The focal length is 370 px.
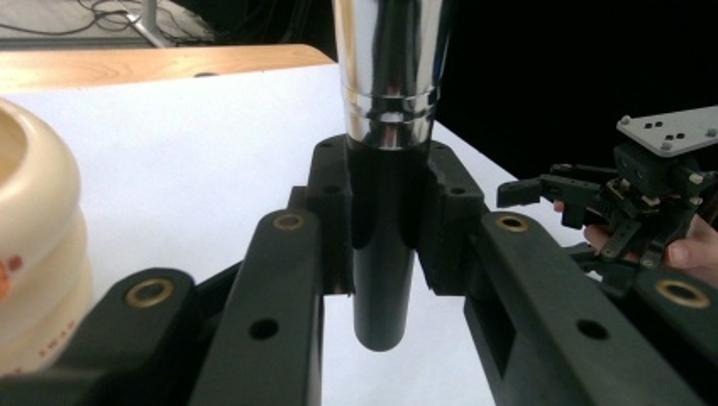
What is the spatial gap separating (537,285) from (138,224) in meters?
0.248

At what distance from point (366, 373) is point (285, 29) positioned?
5.112 ft

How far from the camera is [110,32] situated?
1586 millimetres

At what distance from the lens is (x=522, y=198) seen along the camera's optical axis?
0.345 metres

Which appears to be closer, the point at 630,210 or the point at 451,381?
the point at 451,381

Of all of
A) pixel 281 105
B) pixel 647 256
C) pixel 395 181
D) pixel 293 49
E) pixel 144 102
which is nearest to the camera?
pixel 395 181

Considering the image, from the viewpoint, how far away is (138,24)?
1675 millimetres

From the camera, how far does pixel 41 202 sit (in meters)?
0.125

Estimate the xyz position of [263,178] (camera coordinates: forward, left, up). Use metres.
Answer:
(0.315, 0.082, 0.021)

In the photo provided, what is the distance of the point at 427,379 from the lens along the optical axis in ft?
0.776

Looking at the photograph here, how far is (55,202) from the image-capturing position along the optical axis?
12.9 centimetres

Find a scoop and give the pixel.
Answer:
(385, 254)

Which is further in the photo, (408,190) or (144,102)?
(144,102)

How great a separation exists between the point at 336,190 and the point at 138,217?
0.211 m

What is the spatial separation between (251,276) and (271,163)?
0.929 feet

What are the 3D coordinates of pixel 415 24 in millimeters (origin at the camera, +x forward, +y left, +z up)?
(70, -11, 34)

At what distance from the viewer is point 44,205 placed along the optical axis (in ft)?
0.412

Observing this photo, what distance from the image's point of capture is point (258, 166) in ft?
1.062
